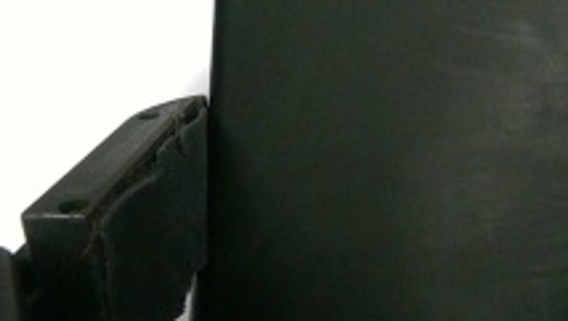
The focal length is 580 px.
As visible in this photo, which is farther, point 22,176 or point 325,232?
point 22,176

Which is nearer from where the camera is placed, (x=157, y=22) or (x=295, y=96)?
(x=295, y=96)

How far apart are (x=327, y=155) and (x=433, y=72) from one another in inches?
0.77

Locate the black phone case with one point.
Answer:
[433, 126]

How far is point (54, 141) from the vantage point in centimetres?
18.6

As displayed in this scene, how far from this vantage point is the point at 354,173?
0.082m

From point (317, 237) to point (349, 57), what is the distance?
2.6cm

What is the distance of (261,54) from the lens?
87mm

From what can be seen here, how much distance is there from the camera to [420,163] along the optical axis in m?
0.080

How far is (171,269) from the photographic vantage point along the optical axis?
80mm

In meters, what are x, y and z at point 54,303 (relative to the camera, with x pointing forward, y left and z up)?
(0.068, 0.024, -0.015)

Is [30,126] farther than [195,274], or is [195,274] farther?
[30,126]

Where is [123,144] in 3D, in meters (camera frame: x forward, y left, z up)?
(0.082, 0.021, 0.002)

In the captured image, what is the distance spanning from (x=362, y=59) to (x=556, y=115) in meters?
0.029

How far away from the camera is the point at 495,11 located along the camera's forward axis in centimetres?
8.0

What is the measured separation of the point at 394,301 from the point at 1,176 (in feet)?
0.471

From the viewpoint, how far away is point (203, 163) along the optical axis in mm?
87

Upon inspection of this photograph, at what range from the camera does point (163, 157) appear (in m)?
0.078
